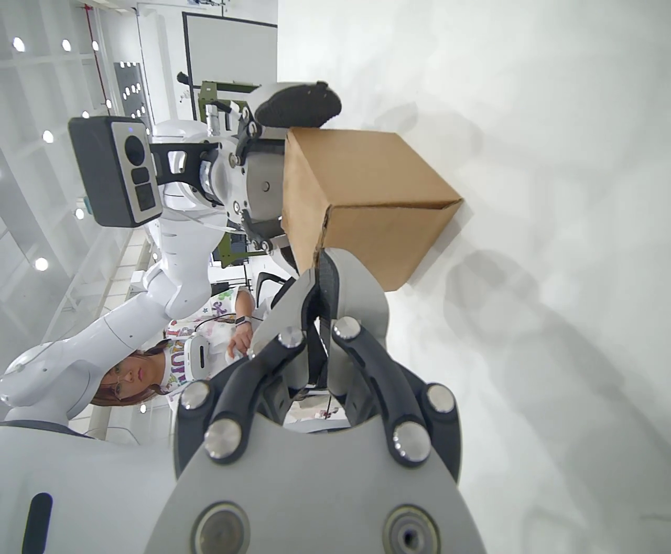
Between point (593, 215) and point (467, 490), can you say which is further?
point (467, 490)

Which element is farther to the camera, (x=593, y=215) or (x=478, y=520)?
(x=478, y=520)

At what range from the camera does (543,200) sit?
0.100 metres

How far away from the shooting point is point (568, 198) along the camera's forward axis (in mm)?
91

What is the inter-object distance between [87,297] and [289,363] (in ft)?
20.059

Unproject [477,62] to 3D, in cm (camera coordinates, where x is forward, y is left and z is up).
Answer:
(11.7, -7.3, 9.9)

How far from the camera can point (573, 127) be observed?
0.086 meters

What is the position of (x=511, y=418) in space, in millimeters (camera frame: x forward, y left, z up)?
(124, -96, -84)

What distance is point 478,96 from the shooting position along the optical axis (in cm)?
12.0

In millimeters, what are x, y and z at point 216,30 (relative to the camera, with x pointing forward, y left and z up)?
(1089, 532, 1070)

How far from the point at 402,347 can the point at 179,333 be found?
907mm

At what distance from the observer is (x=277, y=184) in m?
0.214

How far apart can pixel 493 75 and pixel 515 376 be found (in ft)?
0.485

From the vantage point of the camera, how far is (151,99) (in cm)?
441.2

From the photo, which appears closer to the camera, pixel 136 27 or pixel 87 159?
pixel 87 159

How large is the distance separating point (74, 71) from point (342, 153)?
21.750ft

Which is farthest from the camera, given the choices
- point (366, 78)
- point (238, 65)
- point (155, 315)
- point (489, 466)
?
point (238, 65)

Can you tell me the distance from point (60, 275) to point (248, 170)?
5752 mm

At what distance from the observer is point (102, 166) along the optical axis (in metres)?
0.142

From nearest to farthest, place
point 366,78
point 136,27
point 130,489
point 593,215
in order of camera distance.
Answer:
point 593,215 → point 366,78 → point 130,489 → point 136,27

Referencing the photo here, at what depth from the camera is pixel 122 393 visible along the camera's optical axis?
28.07 inches

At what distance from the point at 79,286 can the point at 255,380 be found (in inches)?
242.11

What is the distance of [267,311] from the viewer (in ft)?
3.133
